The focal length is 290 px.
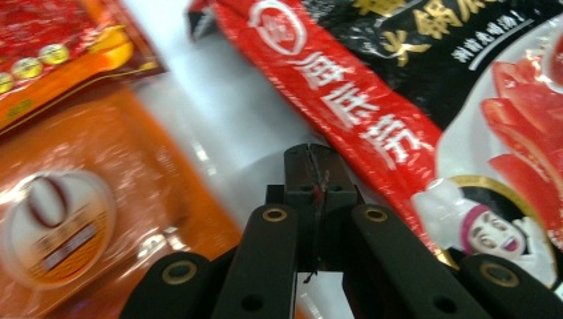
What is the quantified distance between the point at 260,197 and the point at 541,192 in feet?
0.320

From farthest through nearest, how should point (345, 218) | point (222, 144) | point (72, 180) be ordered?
point (222, 144)
point (72, 180)
point (345, 218)

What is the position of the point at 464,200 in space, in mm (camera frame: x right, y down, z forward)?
(58, 13, 92)

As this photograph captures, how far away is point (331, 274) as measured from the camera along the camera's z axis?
10.7 cm

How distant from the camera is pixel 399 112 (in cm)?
10.8

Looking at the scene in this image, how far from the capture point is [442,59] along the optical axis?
11.8 cm

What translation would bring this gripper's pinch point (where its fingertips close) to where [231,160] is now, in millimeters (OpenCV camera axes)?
(-31, -7, 7)

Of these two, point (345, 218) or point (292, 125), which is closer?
point (345, 218)

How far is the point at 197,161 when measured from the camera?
12.0 cm

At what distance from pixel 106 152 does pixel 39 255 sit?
0.037m

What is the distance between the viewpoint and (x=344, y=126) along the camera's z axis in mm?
105

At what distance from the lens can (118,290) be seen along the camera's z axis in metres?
0.088

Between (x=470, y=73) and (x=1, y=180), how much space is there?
17.6 cm

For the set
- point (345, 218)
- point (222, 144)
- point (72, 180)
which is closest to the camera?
point (345, 218)

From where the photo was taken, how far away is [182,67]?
13.4cm

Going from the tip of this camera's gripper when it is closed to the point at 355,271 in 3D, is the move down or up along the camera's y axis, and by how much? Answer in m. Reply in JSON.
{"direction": "down", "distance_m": 0.020}

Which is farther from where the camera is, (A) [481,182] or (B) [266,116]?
(B) [266,116]

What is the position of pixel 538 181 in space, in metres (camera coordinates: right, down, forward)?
(0.088, 0.007, 0.098)

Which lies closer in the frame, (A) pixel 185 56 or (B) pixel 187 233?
(B) pixel 187 233

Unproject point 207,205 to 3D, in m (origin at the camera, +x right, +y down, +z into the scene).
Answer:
(-0.027, 0.017, 0.106)

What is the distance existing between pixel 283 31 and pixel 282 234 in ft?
0.302

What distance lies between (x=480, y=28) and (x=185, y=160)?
13.5 centimetres

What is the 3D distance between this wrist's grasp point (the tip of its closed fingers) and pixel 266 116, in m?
0.035

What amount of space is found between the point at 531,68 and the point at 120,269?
170 mm

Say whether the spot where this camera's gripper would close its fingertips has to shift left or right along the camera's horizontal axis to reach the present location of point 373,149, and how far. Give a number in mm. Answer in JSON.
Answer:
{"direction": "right", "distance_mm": 23}

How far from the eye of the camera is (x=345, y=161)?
0.334ft

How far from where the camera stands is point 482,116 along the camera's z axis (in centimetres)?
10.9
